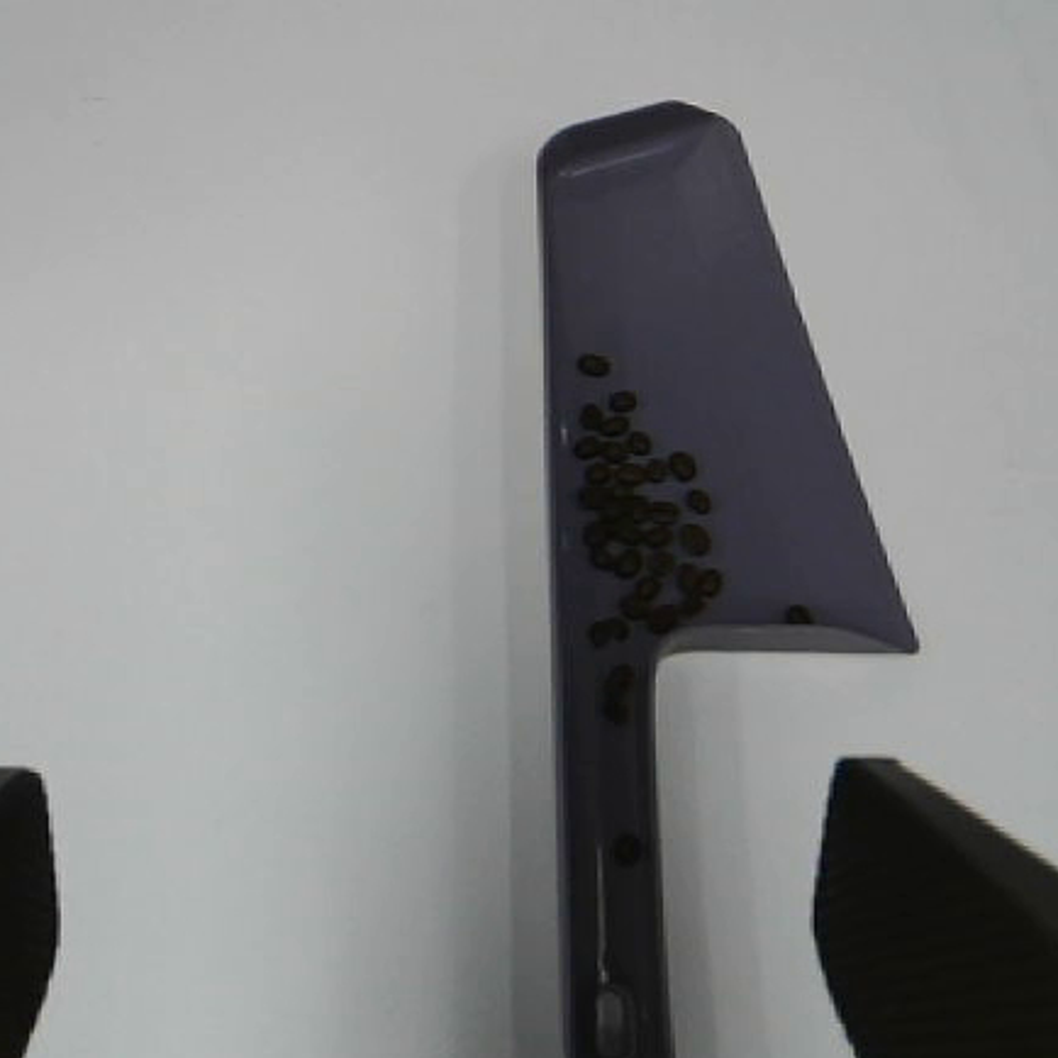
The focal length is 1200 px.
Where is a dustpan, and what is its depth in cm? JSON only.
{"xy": [695, 318], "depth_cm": 45.9}
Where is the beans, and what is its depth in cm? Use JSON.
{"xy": [649, 515], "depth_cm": 42.2}
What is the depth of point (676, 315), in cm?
46.0
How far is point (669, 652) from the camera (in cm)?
40.3
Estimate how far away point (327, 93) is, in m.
0.500
